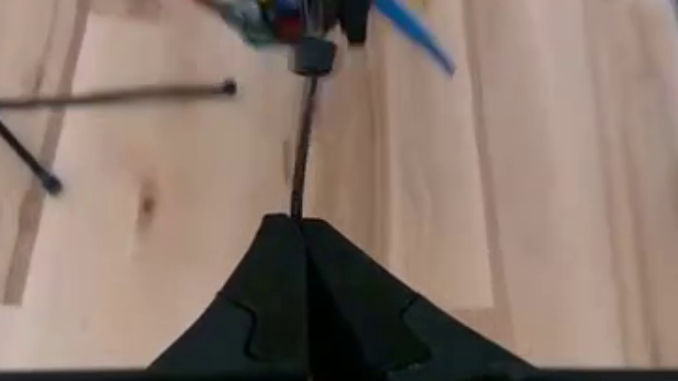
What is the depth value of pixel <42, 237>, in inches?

Roughly 10.9 in.

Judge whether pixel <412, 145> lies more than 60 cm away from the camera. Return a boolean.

False

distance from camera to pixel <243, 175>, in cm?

Pixel <243, 175> sits about 31.0 cm away.

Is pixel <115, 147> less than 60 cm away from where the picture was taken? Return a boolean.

True

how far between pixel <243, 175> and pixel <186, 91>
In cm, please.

Around 5.8 cm, point to point.

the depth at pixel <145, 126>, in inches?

Estimated at 12.1 in.

